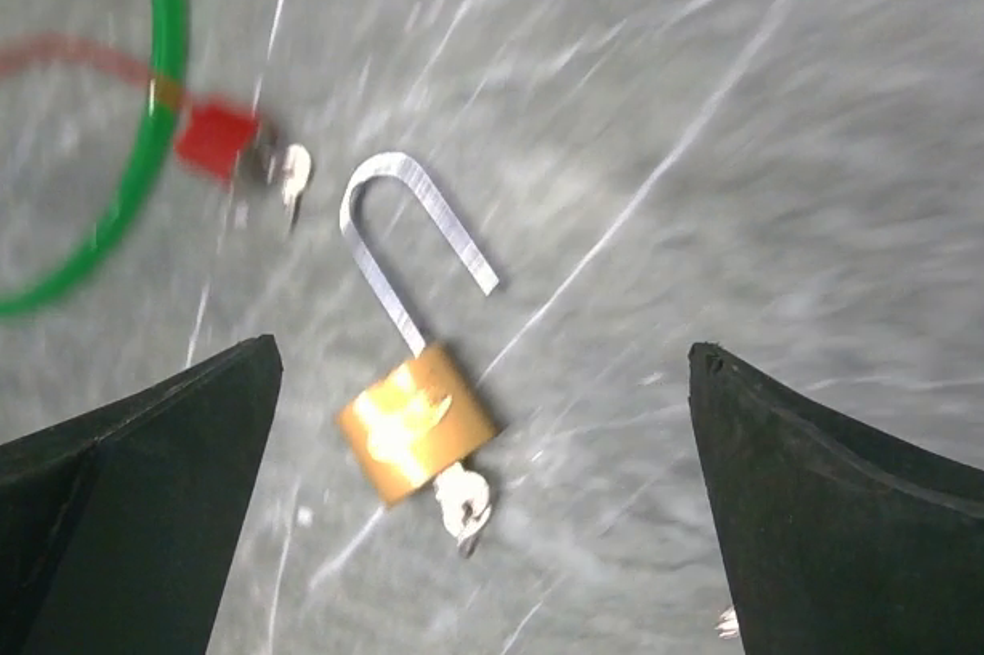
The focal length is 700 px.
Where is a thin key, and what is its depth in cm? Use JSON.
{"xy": [297, 165], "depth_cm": 31.7}
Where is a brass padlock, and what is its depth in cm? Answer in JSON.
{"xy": [415, 423], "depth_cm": 28.2}
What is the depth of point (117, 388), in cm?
35.5
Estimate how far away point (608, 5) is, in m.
0.27
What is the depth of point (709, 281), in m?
0.26
